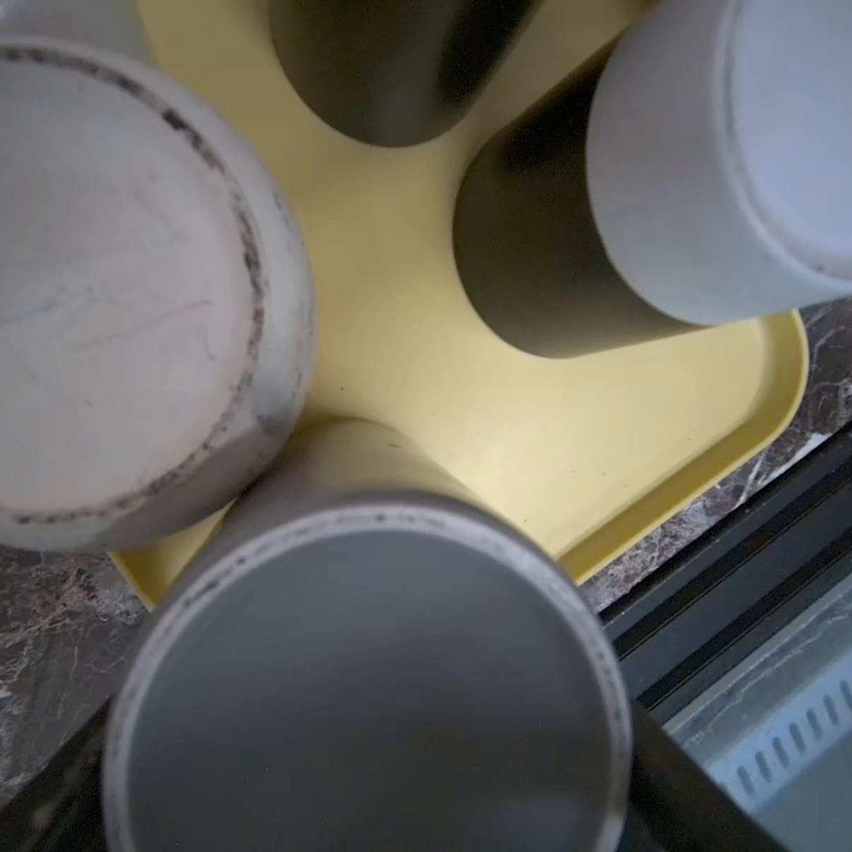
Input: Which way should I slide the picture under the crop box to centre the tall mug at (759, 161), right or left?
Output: Left
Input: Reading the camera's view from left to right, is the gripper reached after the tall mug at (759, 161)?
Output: No
